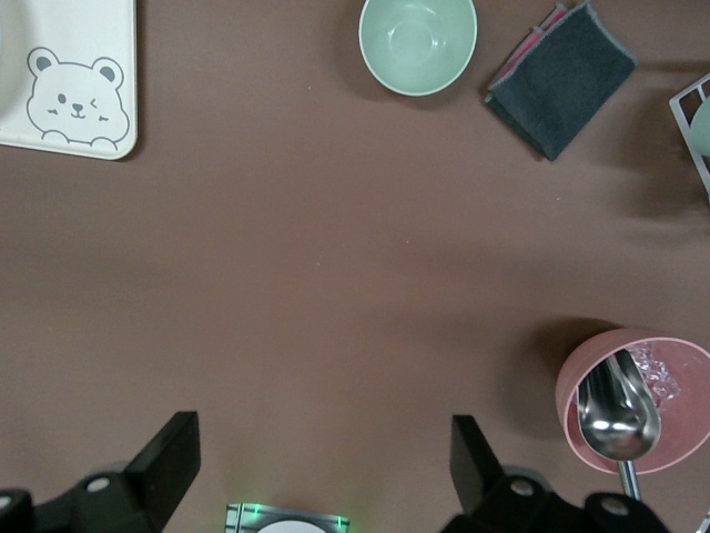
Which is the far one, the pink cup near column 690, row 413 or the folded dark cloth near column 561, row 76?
the pink cup
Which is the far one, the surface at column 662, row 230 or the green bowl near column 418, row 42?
the surface at column 662, row 230
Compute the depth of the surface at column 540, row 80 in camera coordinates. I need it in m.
0.479 meters
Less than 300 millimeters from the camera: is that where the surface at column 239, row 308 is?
no
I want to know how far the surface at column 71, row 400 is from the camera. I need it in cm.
60.7 centimeters
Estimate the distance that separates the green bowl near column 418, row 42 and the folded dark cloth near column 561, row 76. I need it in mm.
166 millimeters
